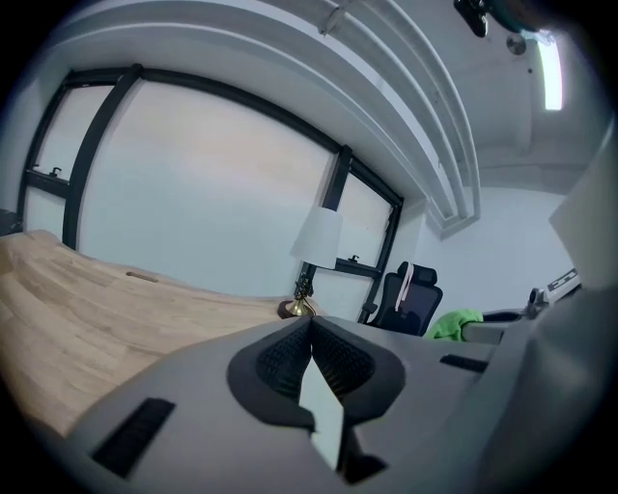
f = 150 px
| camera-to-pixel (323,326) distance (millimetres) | 92 |
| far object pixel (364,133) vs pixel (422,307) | pixel (422,307) |
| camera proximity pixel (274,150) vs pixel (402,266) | pixel (274,150) |
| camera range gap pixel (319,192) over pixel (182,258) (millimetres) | 347 |
